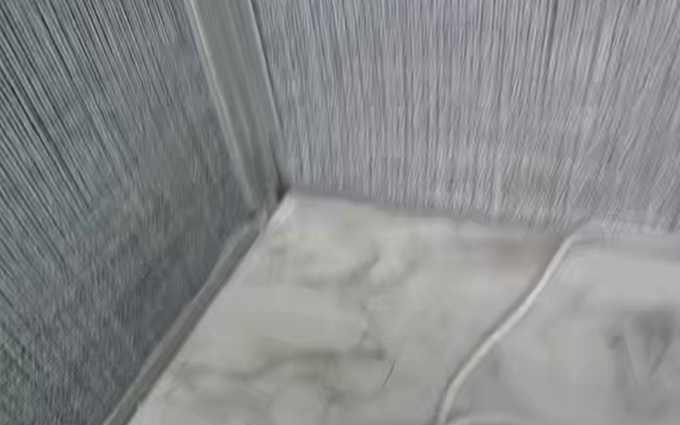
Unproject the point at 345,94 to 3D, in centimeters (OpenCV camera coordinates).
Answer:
(0.9, -10.0, 50.5)

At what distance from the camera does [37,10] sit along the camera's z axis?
0.35m

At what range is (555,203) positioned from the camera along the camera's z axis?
0.49 metres

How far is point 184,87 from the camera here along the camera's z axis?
1.515 feet

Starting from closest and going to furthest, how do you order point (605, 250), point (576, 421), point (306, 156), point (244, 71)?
point (576, 421)
point (605, 250)
point (244, 71)
point (306, 156)

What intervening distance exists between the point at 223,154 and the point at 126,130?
0.11 meters

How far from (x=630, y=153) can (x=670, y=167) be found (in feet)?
0.11

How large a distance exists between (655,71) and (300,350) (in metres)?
0.34

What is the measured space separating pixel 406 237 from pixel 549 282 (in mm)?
132

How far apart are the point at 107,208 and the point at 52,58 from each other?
0.10 meters

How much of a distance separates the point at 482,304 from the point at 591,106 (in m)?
0.18

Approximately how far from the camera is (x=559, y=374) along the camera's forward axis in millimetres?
361

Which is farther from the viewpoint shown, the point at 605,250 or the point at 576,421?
the point at 605,250

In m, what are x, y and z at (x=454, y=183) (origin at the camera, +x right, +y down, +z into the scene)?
(0.114, -0.025, 0.515)

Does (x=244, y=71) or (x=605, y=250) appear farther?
(x=244, y=71)

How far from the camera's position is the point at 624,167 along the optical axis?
17.64 inches

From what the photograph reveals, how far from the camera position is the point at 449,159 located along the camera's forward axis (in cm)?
50.5

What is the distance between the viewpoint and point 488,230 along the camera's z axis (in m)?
0.48

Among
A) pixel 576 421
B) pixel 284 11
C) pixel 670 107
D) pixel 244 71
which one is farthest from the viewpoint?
pixel 244 71

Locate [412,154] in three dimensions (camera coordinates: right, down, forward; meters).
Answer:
(0.073, -0.050, 0.514)

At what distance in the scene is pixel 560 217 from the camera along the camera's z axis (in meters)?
0.48

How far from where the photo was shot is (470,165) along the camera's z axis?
500 millimetres

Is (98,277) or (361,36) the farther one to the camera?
(361,36)
